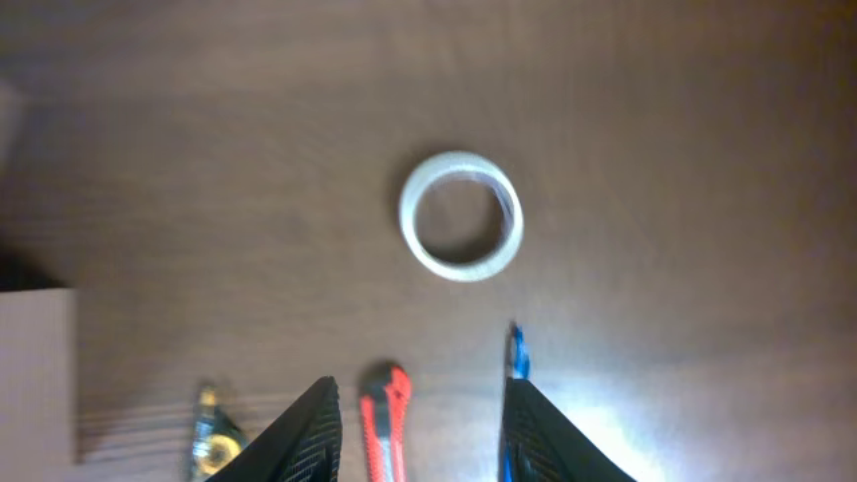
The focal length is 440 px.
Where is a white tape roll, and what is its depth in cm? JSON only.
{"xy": [450, 166], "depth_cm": 34.2}
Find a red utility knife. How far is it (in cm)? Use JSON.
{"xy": [384, 396], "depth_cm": 33.0}
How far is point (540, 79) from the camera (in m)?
0.365
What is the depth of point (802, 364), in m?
0.380
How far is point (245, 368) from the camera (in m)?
0.331
